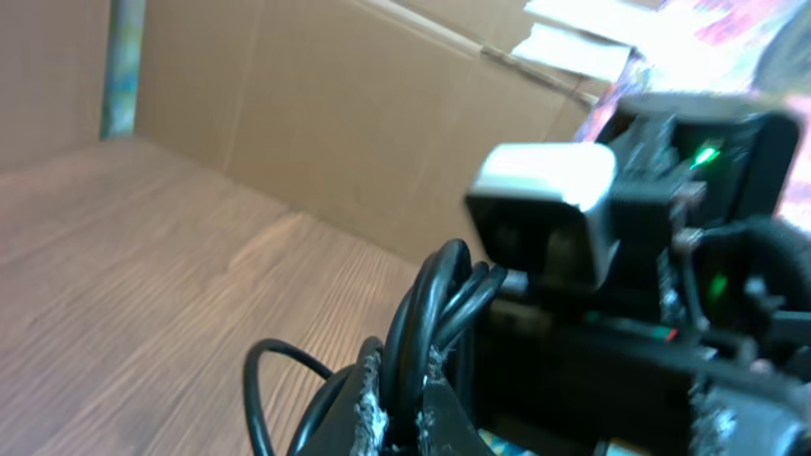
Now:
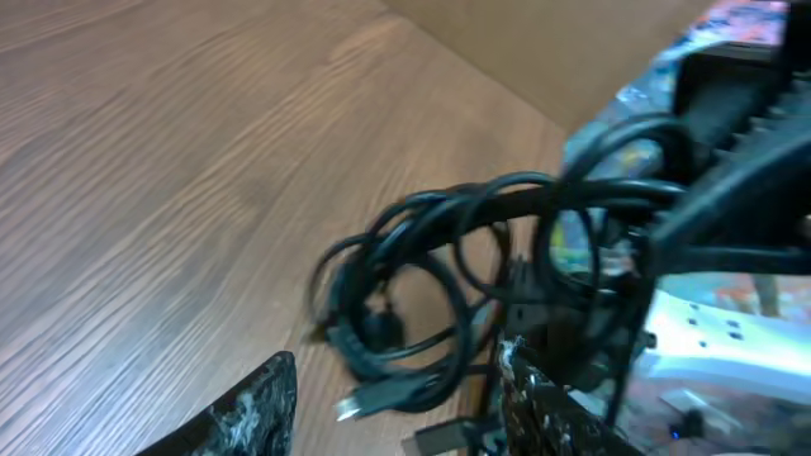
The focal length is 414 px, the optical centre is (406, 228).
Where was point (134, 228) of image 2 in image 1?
out of view
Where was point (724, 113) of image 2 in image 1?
moved
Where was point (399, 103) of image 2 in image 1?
[299, 294]
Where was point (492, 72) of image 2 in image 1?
[389, 247]
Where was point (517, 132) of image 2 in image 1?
hidden
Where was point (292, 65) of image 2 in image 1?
[189, 279]
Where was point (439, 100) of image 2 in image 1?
[339, 283]
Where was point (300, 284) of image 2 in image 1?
out of view
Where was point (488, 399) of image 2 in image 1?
out of view
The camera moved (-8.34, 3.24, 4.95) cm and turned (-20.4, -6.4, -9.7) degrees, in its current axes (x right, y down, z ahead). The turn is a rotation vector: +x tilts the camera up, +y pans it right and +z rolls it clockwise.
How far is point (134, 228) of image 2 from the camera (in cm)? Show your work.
In image 1: out of view, so can't triangulate
Depth by eye ~ 36.4 cm
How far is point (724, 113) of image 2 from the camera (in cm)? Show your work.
In image 1: it moved, so can't triangulate
Depth by eye ~ 13.6 cm
